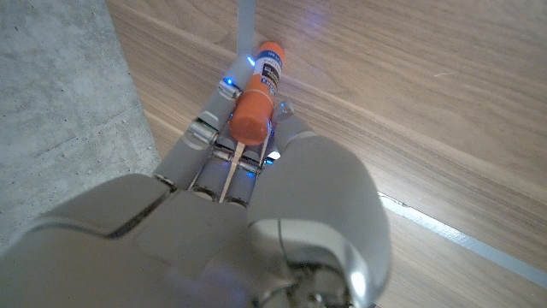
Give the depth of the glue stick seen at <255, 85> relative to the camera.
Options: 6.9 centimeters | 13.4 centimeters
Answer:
13.4 centimeters
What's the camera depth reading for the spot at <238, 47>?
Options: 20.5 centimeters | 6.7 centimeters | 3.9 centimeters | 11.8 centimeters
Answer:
20.5 centimeters
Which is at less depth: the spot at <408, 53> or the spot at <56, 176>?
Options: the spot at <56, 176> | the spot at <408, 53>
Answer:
the spot at <408, 53>
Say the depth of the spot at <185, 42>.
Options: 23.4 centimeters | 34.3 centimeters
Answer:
23.4 centimeters
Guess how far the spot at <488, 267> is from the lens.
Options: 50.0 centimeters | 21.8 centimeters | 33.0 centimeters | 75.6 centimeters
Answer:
21.8 centimeters
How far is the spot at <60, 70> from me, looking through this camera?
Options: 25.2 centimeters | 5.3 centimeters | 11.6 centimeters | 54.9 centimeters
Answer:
25.2 centimeters
